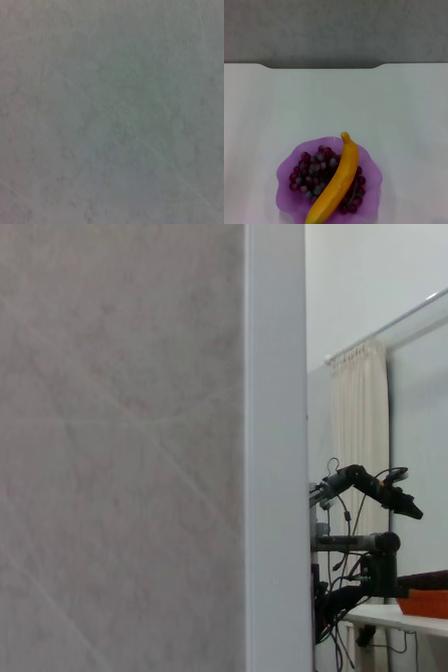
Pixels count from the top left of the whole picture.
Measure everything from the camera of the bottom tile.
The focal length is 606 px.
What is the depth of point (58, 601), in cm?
48.4
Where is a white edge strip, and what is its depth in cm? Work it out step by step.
Pixel: (276, 460)
Edge pixels: (245, 459), (307, 458)
Size in the image = √((307 − 245)² + (459 − 458)²) = 62 px
Actual size ≈ 5.8 cm
Depth = focal length × actual size / size in the image = 606 × 5.8 / 62 = 56.7 cm
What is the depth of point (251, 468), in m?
0.528
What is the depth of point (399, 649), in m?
3.386
